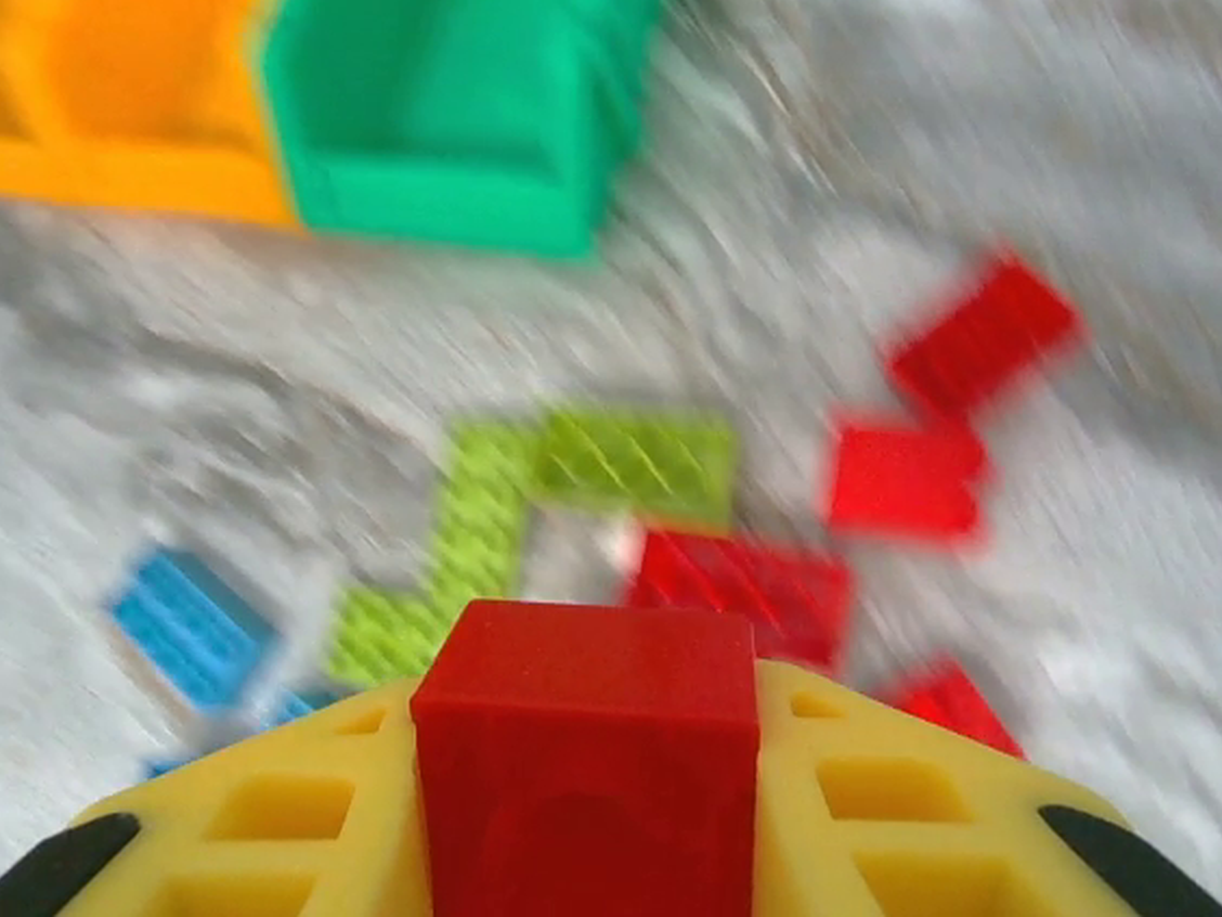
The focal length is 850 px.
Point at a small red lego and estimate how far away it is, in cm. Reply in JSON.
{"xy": [965, 358], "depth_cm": 24.0}
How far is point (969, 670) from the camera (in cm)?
23.9
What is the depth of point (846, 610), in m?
0.254
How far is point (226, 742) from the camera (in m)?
0.310
